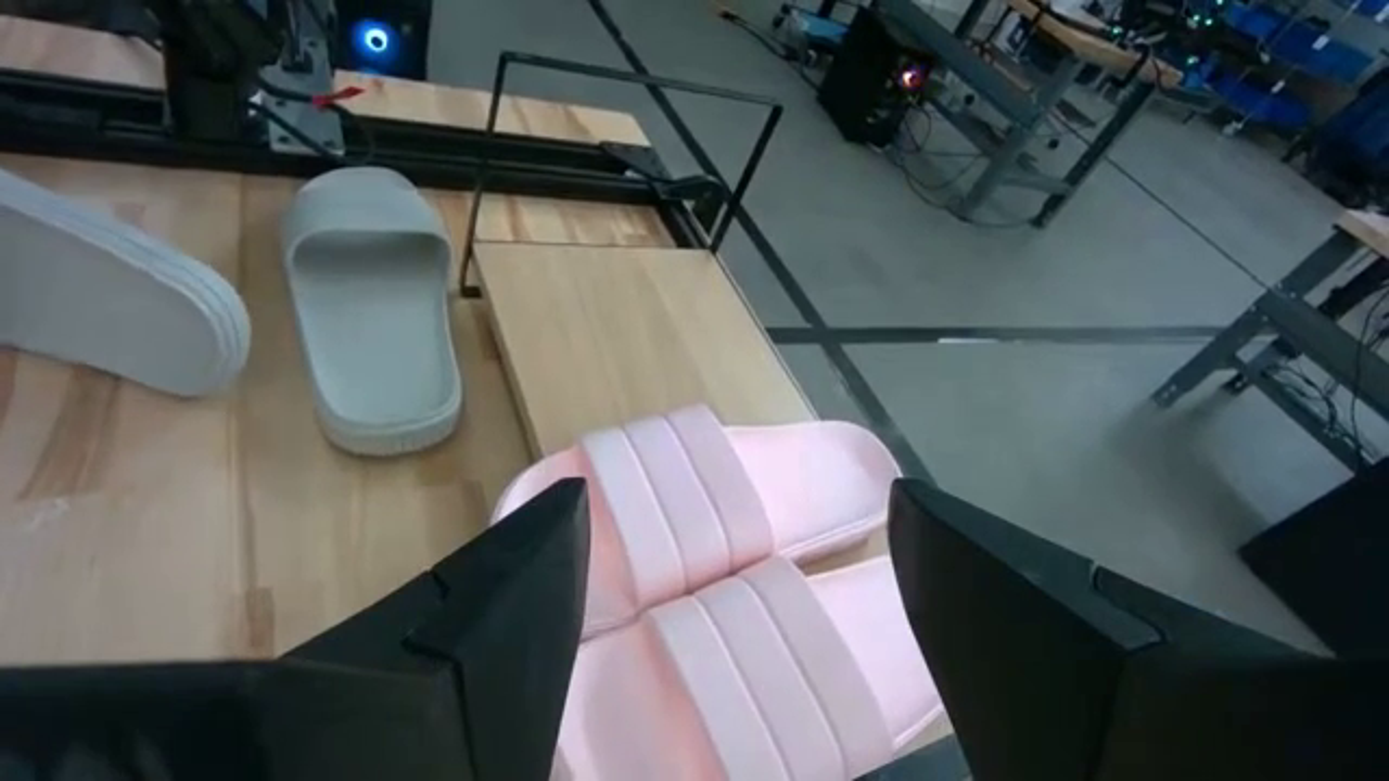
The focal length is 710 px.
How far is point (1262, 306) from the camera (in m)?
2.320
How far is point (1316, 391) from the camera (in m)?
2.416
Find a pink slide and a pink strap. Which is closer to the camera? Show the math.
Pink slide: pixel (717, 497), depth ~ 33.3 cm
Pink strap: pixel (773, 680), depth ~ 28.0 cm
Comparison: 28.0 < 33.3
Closer: pink strap
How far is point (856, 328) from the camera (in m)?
2.288
